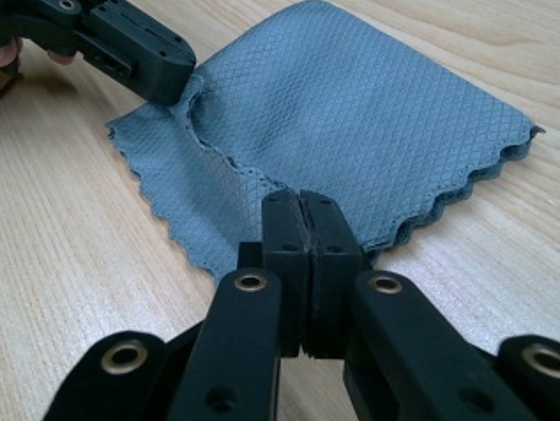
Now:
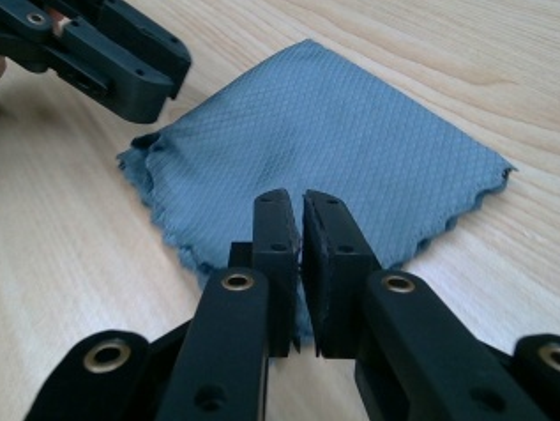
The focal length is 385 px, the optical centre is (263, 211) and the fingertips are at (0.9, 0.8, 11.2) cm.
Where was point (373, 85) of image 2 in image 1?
[384, 42]
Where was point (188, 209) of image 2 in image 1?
[182, 177]
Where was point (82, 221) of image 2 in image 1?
[68, 192]
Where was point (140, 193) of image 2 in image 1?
[130, 162]
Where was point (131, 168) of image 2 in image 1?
[121, 137]
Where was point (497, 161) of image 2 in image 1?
[522, 119]
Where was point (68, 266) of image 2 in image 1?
[51, 238]
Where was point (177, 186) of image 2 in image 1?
[172, 153]
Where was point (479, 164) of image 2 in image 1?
[504, 120]
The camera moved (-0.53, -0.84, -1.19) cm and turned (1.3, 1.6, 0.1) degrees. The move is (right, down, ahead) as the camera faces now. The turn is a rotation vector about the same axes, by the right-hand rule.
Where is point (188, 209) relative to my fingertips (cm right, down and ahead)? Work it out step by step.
In image 1: (182, 177)
Lens distortion: small
Without the rotation = (182, 177) rotated by (-1.3, -1.6, -0.1) degrees = (171, 186)
Shift in y = 186 − 209 = -23 px
Pixels from centre = 186 − 211 = -25 px
Depth = (focal length × move down − pixels from centre × move ahead) / shift = (385 × (-0.84) − (-25) × (-1.19)) / (-23) = (-323.4 − 29.75) / (-23) = -353.15 / (-23) = 15.4 cm
Right of the camera = (x − centre x) × depth / focal length = (188 − 263) × 15.4 / 385 = -3.0 cm
Down from the camera = (y − centre y) × depth / focal length = (209 − 211) × 15.4 / 385 = -0.1 cm
Offset = (right, down, depth) − fingertips = (-3.0, -0.1, 15.4) − (0.9, 0.8, 11.2) = (-3.9, -0.9, 4.2) cm
Between the fingers? no
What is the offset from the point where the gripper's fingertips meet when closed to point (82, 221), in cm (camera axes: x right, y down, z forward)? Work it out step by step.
In image 1: (68, 192)
Lens distortion: small
Without the rotation = (68, 192) rotated by (-1.3, -1.6, -0.1) degrees = (54, 201)
Shift in x = 54 − 82 = -28 px
Pixels from centre = 54 − 263 = -209 px
Depth = (focal length × move right − pixels from centre × move ahead) / shift = (385 × (-0.53) − (-209) × (-1.19)) / (-28) = (-204.05 − 248.71) / (-28) = -452.76 / (-28) = 16.2 cm
Right of the camera = (x − centre x) × depth / focal length = (82 − 263) × 16.2 / 385 = -7.6 cm
Down from the camera = (y − centre y) × depth / focal length = (221 − 211) × 16.2 / 385 = 0.4 cm
Offset = (right, down, depth) − fingertips = (-7.6, 0.4, 16.2) − (0.9, 0.8, 11.2) = (-8.5, -0.4, 5.0) cm
Between the fingers? no
